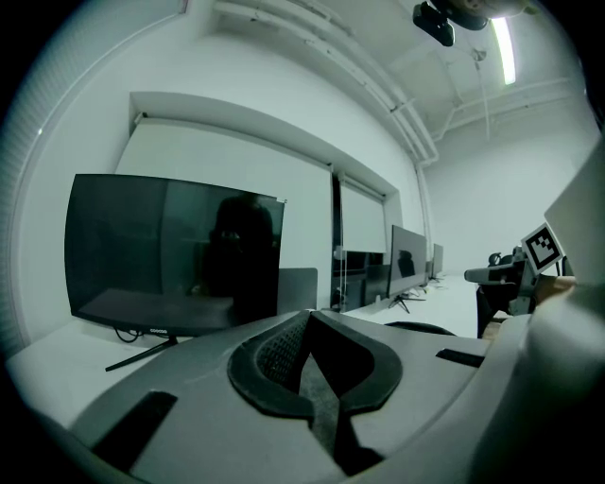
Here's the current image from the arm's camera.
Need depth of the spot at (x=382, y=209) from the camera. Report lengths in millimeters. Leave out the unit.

1433

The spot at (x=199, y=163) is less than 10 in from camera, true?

no

